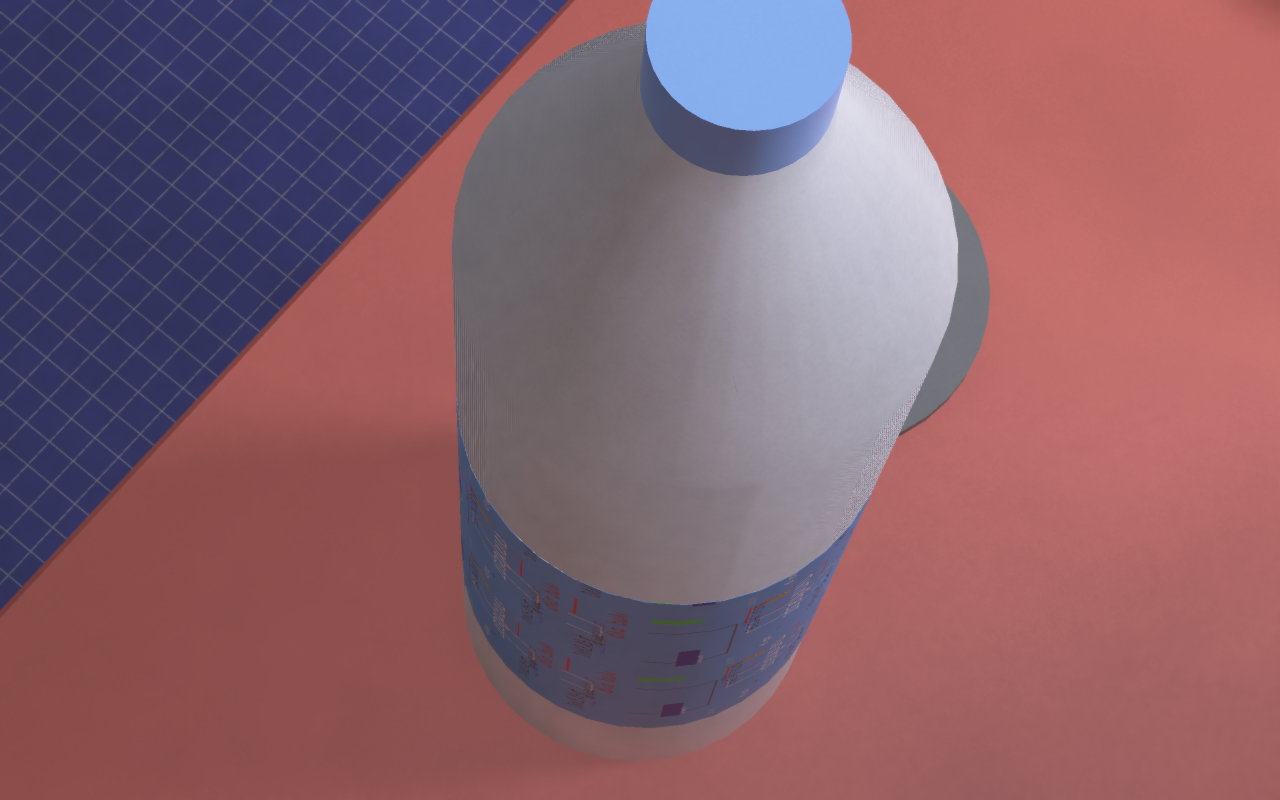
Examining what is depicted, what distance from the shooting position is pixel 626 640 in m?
0.543

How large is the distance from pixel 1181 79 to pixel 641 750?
0.808 ft

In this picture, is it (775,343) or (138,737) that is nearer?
(775,343)

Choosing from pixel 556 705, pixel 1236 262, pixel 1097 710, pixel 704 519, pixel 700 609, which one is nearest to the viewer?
pixel 704 519

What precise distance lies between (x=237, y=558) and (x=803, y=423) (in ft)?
0.894

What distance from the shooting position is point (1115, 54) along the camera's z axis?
732 millimetres

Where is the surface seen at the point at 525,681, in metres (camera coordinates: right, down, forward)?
(-0.027, 0.067, 0.620)

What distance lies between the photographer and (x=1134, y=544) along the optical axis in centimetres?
68.5

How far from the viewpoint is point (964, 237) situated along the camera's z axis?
2.317ft

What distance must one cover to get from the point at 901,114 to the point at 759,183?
74 millimetres

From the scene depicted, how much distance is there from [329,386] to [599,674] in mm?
147

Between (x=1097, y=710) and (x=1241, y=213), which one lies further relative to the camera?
(x=1241, y=213)

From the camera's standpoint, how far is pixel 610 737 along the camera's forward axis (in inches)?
24.99

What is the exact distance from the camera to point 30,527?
1.614 meters

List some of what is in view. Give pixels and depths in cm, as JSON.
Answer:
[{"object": "bottle", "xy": [682, 361], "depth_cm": 42.1}]

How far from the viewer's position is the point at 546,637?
0.568 m

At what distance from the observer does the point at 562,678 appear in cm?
59.4

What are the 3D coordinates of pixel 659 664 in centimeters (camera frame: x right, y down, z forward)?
(0.4, 5.7, 56.0)
